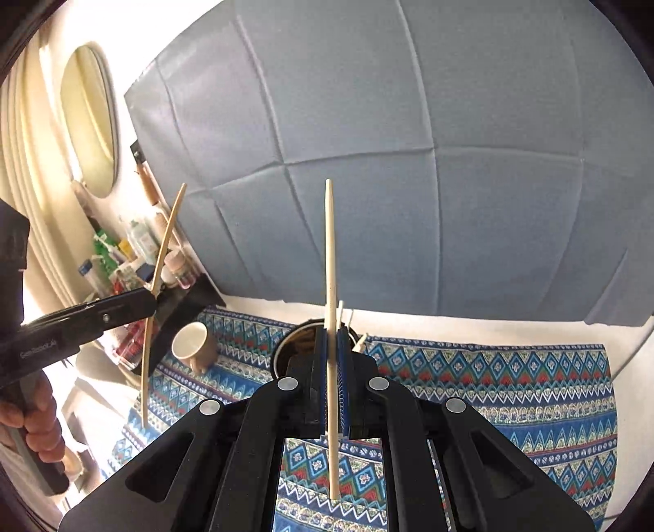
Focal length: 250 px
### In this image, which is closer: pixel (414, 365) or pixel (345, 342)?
Pixel (345, 342)

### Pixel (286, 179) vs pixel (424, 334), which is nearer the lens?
Pixel (286, 179)

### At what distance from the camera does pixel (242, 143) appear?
335 mm

